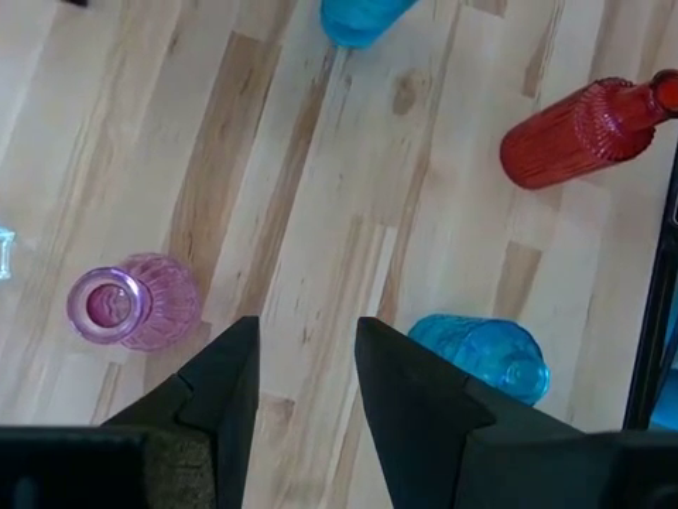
Prompt: Let me know the depth of the blue vase at (x=485, y=345).
A. 280 mm
B. 430 mm
Response: A. 280 mm

Prompt: In the hand cam, gripper up or down to aim squarely at the red vase at (x=591, y=132)?
A. up
B. down
Response: A. up

Prompt: how do i move the hand so it points straight at the blue vase at (x=485, y=345), left/right and up/down
A. left: 120 mm / down: 90 mm
B. right: 120 mm / down: 90 mm
C. left: 120 mm / up: 90 mm
D. right: 120 mm / up: 90 mm
Response: B. right: 120 mm / down: 90 mm

Prompt: Which way must you shift to be aligned with the red vase at (x=591, y=132): left or right?
A. left
B. right
Response: B. right

Prompt: how far do the fingers have to go forward to get to the red vase at (x=591, y=132)
A. 783 mm
B. 211 mm
C. 110 mm
D. 406 mm
Response: B. 211 mm

